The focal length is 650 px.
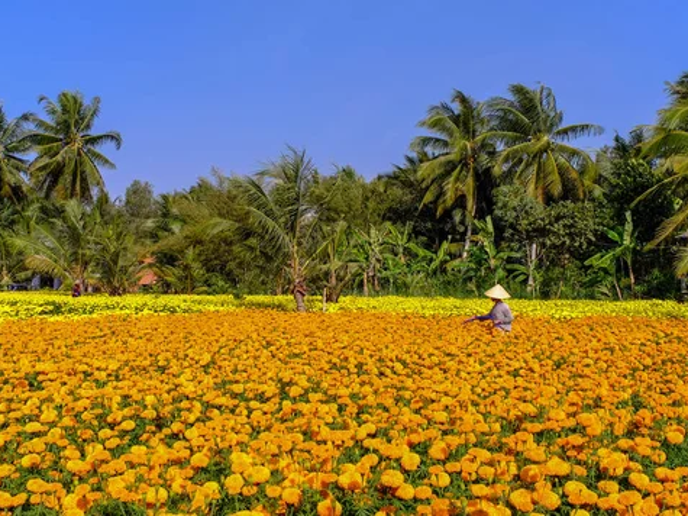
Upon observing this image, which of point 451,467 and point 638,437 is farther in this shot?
point 638,437

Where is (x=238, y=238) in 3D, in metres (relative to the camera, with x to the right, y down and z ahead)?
(-3.64, -0.67, 22.31)

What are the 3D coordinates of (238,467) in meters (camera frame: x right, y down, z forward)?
(-0.46, 0.91, 2.81)

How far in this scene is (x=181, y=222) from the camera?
28994mm

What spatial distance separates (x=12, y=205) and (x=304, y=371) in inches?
1477

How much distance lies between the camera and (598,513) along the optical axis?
278cm

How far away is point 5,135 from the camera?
31.9 metres

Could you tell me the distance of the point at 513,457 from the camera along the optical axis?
3121 mm

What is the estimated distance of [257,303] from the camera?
51.6 ft

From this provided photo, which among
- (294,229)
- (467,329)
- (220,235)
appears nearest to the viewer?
(467,329)

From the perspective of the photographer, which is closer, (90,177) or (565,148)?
(565,148)

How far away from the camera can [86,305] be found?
14.7m

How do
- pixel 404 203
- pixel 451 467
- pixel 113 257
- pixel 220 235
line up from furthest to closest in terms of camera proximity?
1. pixel 404 203
2. pixel 220 235
3. pixel 113 257
4. pixel 451 467

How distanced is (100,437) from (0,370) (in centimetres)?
283

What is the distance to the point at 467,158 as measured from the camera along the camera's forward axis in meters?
26.9

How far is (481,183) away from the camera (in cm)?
2807

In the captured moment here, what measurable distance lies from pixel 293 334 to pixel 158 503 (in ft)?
18.6

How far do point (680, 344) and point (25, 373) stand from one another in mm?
6770

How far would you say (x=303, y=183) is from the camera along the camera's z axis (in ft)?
43.8

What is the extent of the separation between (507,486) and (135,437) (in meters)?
2.29

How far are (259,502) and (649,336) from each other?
6.53 metres

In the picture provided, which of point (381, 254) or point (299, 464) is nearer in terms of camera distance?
point (299, 464)

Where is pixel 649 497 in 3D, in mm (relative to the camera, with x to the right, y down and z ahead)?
(1179, 925, 2542)
